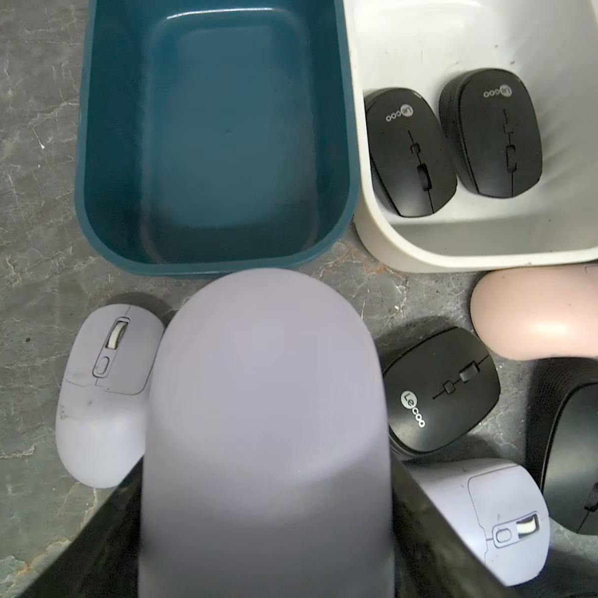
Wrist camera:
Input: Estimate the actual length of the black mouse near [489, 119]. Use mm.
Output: roughly 90 mm
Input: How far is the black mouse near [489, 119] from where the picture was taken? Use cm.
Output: roughly 23.7 cm
